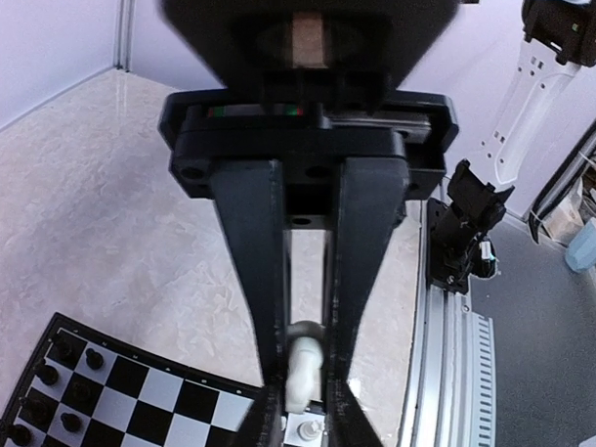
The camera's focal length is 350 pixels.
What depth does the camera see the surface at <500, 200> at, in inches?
about 16 inches
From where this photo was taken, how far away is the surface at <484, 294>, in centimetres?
about 46 centimetres
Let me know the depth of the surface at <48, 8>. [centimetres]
about 42 centimetres
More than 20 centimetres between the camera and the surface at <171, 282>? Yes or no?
yes
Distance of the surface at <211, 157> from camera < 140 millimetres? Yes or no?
yes
